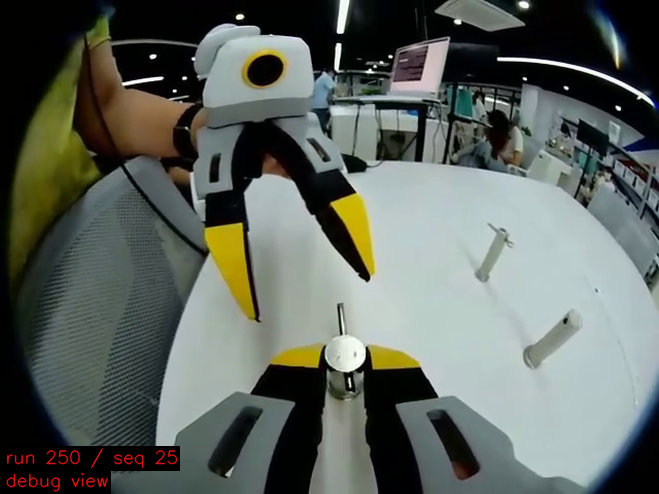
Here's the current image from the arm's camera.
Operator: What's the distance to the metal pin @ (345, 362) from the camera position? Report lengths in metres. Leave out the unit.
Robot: 0.096
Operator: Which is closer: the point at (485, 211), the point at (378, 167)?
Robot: point at (485, 211)
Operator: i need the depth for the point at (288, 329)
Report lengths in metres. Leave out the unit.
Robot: 0.171
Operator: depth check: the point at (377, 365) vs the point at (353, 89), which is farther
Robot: point at (353, 89)
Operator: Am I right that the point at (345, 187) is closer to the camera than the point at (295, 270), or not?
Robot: yes
